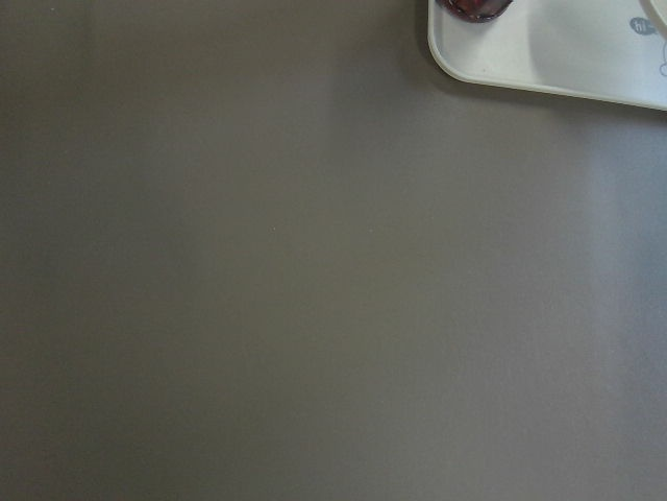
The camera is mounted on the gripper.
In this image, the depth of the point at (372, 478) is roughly 33.0 cm.
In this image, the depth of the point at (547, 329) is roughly 36.9 cm.
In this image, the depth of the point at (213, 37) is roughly 34.5 cm.
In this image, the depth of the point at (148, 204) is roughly 32.3 cm.
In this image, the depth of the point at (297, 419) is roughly 32.5 cm.
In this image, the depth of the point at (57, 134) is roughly 31.7 cm.
